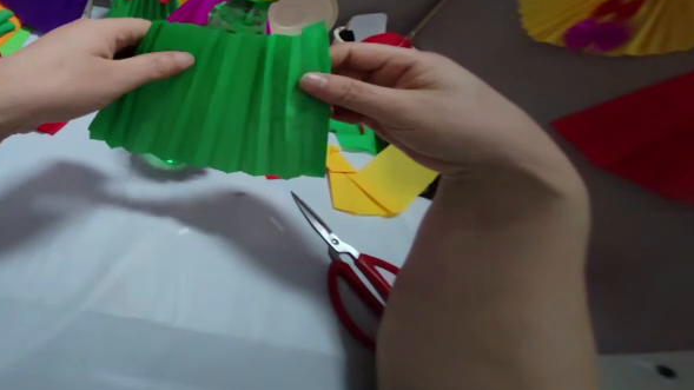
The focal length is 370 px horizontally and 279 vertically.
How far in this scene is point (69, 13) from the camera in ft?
1.10

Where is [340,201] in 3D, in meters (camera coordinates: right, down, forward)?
(-0.006, 0.010, 0.443)

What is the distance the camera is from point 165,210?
319mm

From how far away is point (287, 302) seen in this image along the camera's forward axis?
13.29 inches

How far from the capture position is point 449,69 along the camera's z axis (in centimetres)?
23.2

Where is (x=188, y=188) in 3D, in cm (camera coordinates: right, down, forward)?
(-13.5, 0.2, 34.7)

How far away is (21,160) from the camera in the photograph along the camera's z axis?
25.9 centimetres

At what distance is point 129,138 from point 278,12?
48.5 centimetres

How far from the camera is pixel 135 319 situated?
0.26 m

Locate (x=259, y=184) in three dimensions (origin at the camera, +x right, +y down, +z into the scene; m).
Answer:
(-0.077, -0.007, 0.399)

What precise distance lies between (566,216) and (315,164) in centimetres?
11.5

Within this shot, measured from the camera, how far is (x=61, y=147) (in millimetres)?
290

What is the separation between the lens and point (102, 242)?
27.0cm

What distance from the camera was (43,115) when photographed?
121 millimetres
